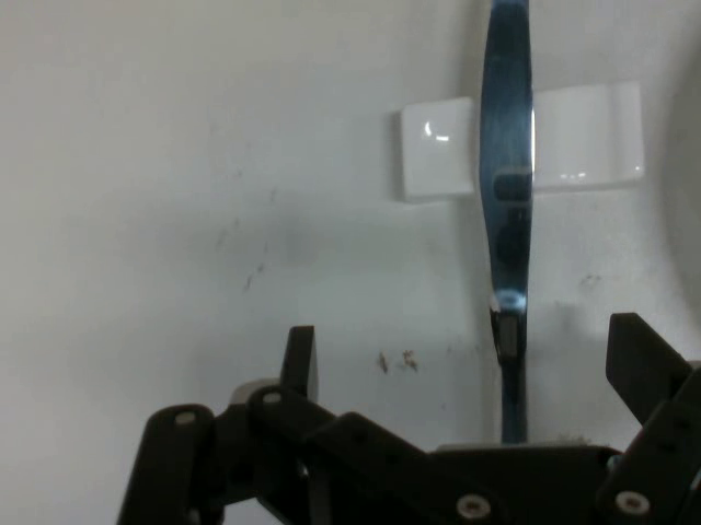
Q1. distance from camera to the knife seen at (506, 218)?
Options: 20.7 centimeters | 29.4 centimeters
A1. 20.7 centimeters

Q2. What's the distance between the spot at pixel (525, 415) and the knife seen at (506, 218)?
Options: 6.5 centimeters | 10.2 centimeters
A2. 6.5 centimeters

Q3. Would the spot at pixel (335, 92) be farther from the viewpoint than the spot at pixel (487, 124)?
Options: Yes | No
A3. Yes

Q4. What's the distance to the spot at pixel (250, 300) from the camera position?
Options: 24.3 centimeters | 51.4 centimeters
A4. 24.3 centimeters

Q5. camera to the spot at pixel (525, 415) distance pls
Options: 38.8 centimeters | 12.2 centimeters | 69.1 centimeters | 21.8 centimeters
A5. 21.8 centimeters

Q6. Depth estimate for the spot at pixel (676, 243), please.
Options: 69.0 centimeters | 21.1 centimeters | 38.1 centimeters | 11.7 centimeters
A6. 21.1 centimeters

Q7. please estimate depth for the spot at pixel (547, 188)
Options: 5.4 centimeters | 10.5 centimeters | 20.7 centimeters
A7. 20.7 centimeters

